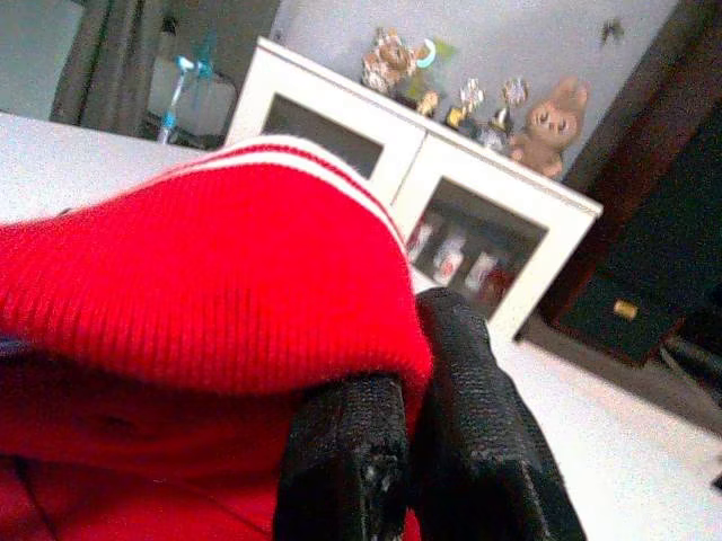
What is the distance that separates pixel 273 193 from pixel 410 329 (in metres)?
0.028

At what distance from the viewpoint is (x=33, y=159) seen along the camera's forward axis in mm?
434

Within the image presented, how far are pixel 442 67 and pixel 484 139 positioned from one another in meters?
0.348

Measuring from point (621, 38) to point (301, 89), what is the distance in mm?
800

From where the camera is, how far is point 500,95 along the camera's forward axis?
1.126 meters

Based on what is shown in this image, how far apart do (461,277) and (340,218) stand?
37.04 inches

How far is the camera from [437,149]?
0.885 meters

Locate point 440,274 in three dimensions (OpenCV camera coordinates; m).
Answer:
(0.177, 0.020, 0.984)

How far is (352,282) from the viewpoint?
0.065m

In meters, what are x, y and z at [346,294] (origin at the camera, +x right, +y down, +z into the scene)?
(-0.002, 0.004, 0.063)

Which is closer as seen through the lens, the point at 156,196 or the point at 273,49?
the point at 156,196

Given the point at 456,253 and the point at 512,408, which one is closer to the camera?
the point at 512,408

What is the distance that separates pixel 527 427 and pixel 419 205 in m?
0.874

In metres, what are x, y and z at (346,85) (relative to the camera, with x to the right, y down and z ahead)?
(-0.023, -0.349, 0.875)

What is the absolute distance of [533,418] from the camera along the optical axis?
0.069 m

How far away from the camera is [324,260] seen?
0.065 metres

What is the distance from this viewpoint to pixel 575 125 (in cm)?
107.5

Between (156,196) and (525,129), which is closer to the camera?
(156,196)

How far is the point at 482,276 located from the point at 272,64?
1.985ft

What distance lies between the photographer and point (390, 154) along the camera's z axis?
0.897 metres

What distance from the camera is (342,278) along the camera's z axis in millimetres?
64
